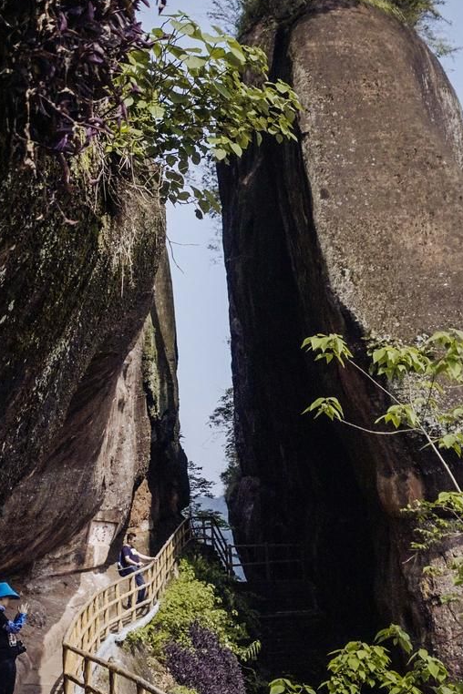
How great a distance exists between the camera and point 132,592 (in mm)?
12126

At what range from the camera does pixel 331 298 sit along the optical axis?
14.7 meters

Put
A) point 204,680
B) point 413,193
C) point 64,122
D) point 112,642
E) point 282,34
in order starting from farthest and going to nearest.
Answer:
1. point 282,34
2. point 413,193
3. point 204,680
4. point 112,642
5. point 64,122

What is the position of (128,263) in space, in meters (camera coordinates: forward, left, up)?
(7.17, 0.96, 0.78)

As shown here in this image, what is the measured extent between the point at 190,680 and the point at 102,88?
10.9 meters

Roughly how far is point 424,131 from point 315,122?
2329mm

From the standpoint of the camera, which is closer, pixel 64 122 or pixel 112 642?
pixel 64 122

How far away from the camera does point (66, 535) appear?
13828mm

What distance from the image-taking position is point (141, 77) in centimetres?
579

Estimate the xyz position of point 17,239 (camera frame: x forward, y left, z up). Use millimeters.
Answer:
(4703, 1302, 653)

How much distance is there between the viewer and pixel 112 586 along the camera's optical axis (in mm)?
11609

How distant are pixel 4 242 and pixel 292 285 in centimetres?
1664

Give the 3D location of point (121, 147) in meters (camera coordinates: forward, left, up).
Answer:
(5.98, 0.85, 1.55)

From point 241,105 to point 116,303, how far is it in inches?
94.7

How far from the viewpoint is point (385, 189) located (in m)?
15.7

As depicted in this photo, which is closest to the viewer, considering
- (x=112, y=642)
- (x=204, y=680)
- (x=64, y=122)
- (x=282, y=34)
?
(x=64, y=122)

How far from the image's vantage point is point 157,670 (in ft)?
40.7

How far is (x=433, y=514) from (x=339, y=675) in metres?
1.81

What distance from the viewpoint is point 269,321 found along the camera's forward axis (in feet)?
69.5

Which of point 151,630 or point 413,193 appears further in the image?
point 413,193

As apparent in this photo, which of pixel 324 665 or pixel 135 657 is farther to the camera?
pixel 324 665

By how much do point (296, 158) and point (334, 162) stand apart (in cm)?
110

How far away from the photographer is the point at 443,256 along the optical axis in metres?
14.9
